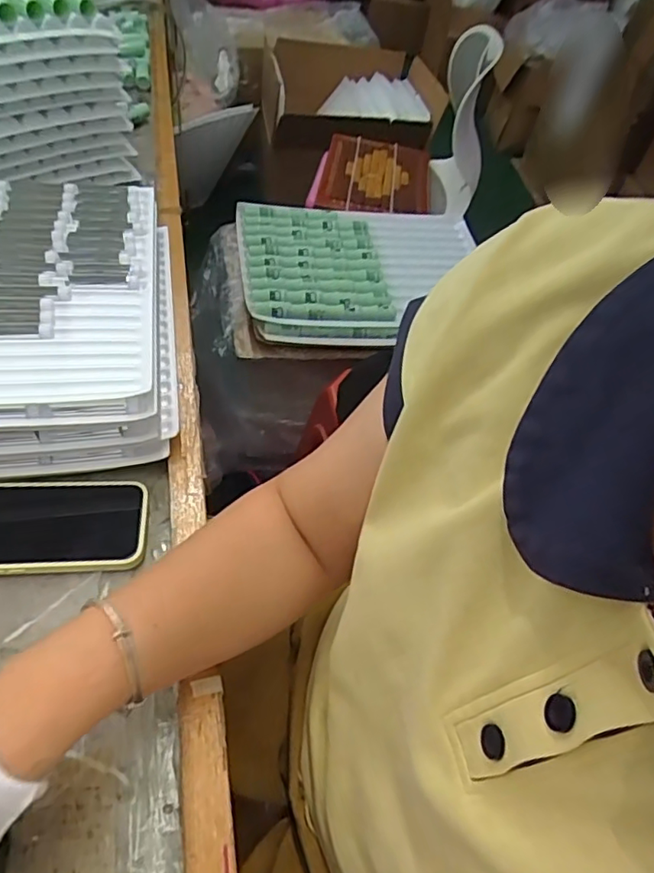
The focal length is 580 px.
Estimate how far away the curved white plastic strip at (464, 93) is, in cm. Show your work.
Edges: (482, 24), (447, 216)
Real span ≈ 41.0 cm
Span in the image = √((482 - 447)² + (216 - 24)²) = 195 px
Distance = focal length · real span / span in the image = 580 · 41.0 / 195 = 121.9 cm
